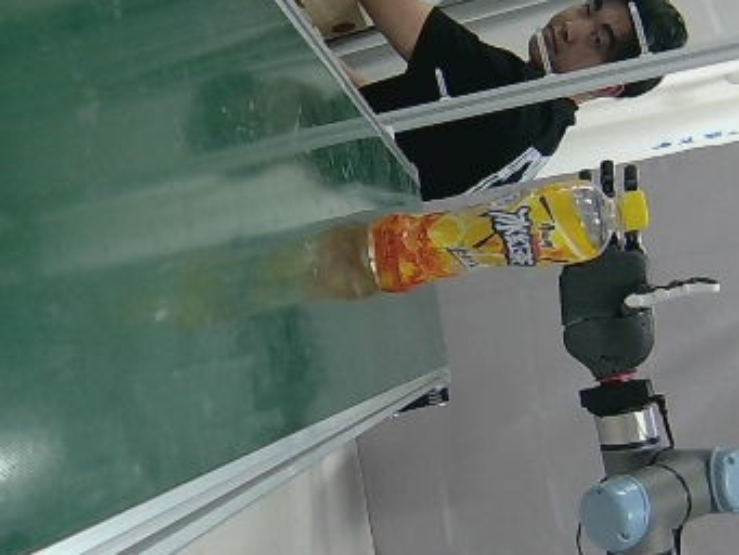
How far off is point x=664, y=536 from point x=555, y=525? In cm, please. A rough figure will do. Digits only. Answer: 50
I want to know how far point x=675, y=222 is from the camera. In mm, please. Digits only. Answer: 1584
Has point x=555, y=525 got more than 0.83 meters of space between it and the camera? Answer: Yep
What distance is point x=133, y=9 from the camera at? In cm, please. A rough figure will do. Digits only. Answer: 36
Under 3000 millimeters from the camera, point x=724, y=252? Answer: Yep
